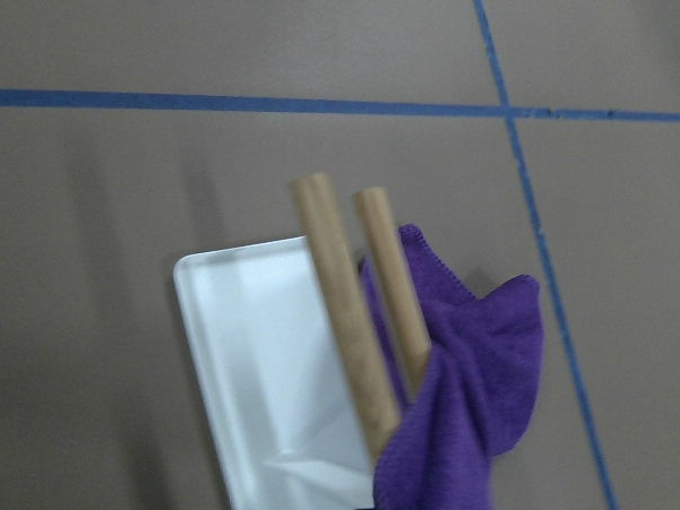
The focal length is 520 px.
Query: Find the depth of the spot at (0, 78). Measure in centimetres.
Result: The range from the camera to the spot at (0, 78) is 28.2cm.
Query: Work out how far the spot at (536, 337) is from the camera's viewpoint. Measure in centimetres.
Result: The spot at (536, 337) sits 36.4cm from the camera.
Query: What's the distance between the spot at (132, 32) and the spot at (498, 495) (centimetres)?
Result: The distance separating the spot at (132, 32) and the spot at (498, 495) is roughly 37.8cm.
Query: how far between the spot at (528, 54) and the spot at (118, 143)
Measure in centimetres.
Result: The spot at (528, 54) and the spot at (118, 143) sit about 34.7cm from each other.
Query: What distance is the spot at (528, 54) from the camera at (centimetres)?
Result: The spot at (528, 54) has a depth from the camera of 45.5cm.
